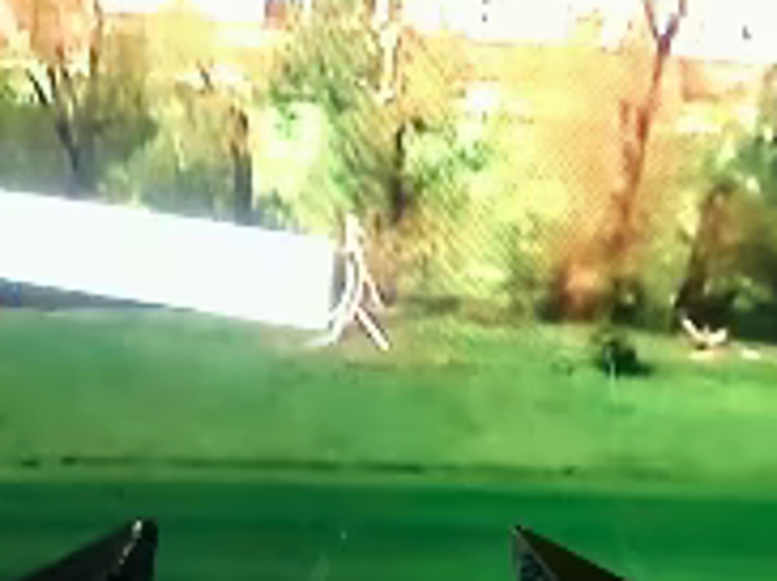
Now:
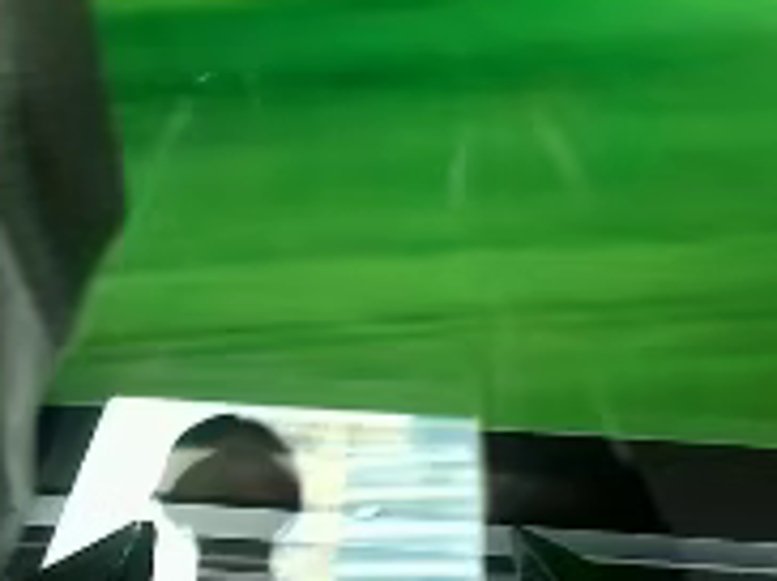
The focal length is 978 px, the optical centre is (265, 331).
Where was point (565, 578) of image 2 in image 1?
on the gripper
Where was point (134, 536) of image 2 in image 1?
on the gripper
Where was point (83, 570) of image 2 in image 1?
on the gripper
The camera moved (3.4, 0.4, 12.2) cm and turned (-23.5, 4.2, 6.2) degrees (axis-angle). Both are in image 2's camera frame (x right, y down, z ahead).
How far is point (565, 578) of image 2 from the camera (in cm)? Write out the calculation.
Match in image 1: it moves with the camera, so can't triangulate
Depth ≈ 16.3 cm
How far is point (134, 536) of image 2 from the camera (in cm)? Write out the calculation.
Match in image 1: it moves with the camera, so can't triangulate
Depth ≈ 18.2 cm
